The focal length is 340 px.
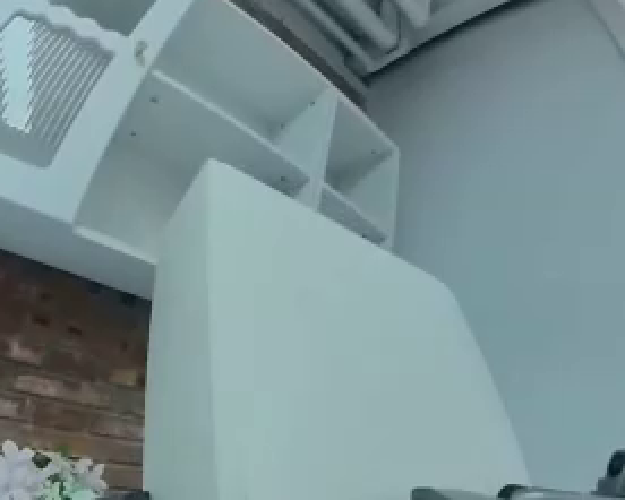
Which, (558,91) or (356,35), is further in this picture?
(356,35)

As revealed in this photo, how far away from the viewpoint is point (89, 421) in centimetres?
59.6

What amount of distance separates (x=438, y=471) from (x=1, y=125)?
602 millimetres

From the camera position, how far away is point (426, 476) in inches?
3.66

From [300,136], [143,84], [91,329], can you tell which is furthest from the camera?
[300,136]

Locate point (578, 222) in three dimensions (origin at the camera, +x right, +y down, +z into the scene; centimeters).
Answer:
(69.5, -9.7, 79.9)

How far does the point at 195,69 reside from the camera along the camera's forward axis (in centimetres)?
89.0

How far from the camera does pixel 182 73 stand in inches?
35.29

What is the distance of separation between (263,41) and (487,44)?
1.027 metres

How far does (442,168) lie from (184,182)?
0.860 metres

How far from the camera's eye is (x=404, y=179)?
4.257 feet

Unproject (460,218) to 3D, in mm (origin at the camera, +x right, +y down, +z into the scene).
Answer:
(465, -109, 1059)

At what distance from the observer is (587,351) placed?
0.657 m

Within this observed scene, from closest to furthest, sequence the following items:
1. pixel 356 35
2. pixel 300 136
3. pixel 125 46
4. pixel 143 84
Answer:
pixel 125 46, pixel 143 84, pixel 300 136, pixel 356 35

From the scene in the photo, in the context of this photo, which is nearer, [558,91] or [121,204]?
[121,204]

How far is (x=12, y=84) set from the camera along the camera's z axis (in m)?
0.391

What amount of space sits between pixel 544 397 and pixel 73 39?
117.3 centimetres

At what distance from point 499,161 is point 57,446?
1425 mm

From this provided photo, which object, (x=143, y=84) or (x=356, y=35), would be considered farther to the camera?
(x=356, y=35)

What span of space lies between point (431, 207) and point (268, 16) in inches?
40.93

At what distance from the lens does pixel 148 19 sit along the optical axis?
56.5 centimetres

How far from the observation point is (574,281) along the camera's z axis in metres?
0.750

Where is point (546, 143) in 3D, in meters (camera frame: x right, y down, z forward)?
(0.707, -0.347, 0.955)
